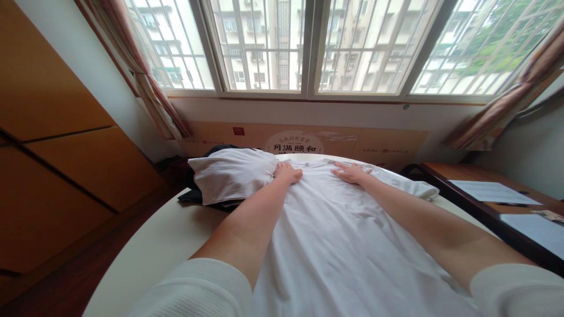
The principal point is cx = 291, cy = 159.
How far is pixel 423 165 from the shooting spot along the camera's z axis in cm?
121.8

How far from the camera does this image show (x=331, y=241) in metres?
0.28

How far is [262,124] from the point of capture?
1291 mm

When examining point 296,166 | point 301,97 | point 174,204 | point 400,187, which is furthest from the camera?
point 301,97

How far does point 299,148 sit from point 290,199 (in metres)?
1.07

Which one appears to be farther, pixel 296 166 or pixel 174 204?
pixel 296 166

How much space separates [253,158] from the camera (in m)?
0.42

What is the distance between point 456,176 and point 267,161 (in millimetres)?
1310

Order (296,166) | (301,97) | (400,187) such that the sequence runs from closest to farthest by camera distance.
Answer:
(400,187) < (296,166) < (301,97)

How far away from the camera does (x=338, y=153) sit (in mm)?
1410

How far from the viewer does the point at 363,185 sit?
16.17 inches

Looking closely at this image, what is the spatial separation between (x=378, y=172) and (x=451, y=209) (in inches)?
8.48

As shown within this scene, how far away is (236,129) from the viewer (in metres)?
1.35

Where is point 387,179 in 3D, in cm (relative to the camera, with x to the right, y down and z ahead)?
(32.5, 9.1, 47.9)

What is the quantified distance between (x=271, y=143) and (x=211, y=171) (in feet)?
3.60

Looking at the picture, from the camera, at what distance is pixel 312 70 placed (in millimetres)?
1032

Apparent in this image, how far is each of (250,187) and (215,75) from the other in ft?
4.36

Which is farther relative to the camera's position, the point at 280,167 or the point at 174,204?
the point at 280,167

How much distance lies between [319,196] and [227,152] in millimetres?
314

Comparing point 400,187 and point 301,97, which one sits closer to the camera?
point 400,187

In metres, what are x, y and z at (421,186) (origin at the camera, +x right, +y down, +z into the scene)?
(0.402, 0.112, 0.437)

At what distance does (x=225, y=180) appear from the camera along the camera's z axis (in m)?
0.34

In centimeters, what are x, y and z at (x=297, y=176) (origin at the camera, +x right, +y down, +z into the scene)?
(1.7, 7.9, 47.3)
